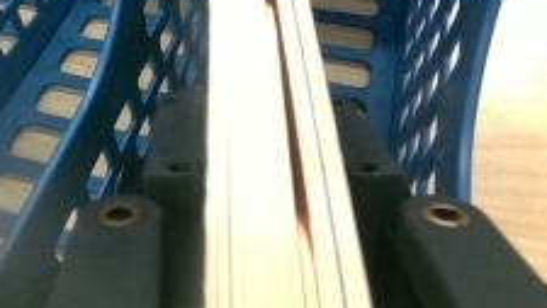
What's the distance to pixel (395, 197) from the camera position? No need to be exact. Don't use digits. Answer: eight centimetres
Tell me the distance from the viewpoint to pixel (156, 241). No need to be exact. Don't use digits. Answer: seven centimetres
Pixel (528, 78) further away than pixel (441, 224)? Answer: yes
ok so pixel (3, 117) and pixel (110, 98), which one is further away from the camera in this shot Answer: pixel (3, 117)
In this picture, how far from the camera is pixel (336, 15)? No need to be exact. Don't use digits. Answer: twenty-six centimetres
